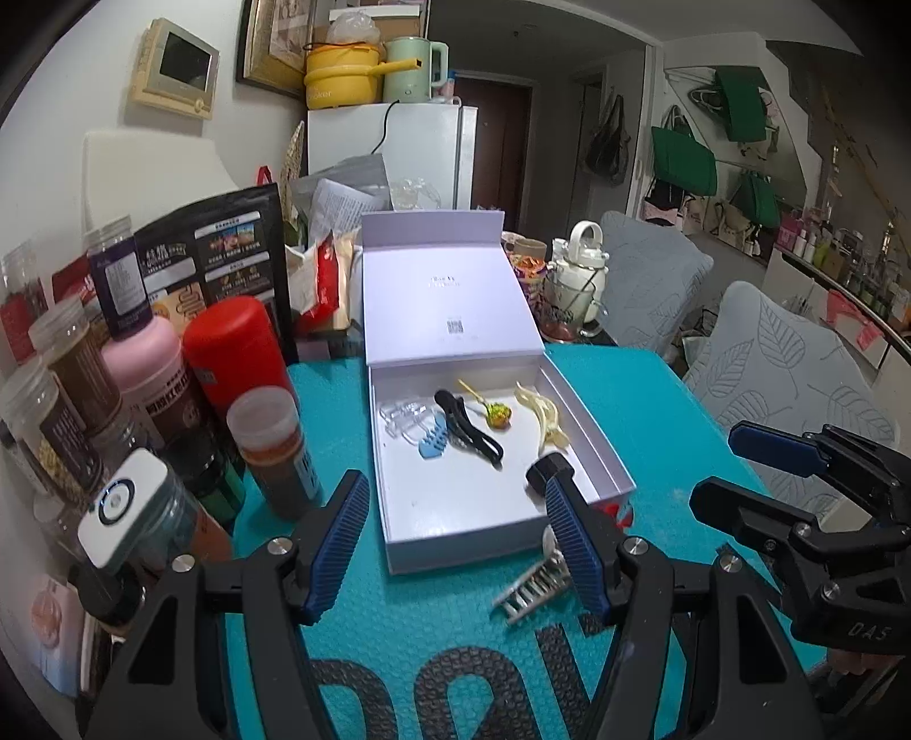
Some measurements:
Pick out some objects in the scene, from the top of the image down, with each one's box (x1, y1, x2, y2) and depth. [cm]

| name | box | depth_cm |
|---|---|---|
| black pouch bag | [134, 183, 298, 364] | 30.0 |
| white box | [363, 211, 635, 574] | 45.2 |
| red jar | [183, 297, 299, 420] | 28.2 |
| yellow lollipop | [458, 379, 511, 430] | 39.1 |
| black hair clip | [434, 389, 503, 467] | 37.6 |
| blue hair clip | [418, 411, 448, 459] | 37.2 |
| brown spice jar | [241, 430, 315, 521] | 24.9 |

